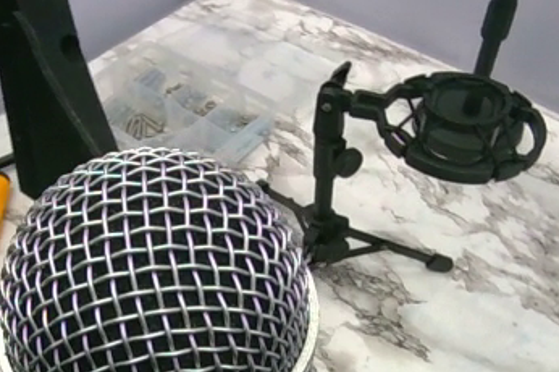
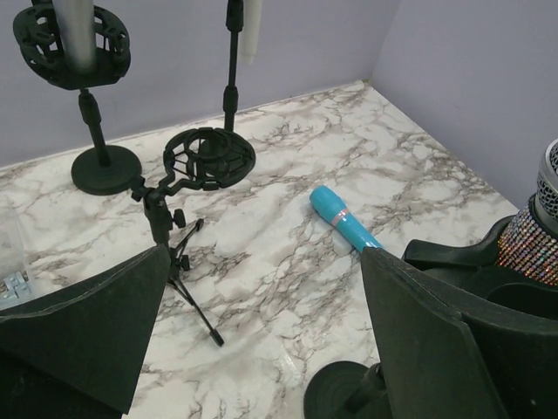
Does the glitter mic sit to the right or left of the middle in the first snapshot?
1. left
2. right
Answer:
1.
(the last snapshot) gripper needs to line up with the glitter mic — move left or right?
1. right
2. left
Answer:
1.
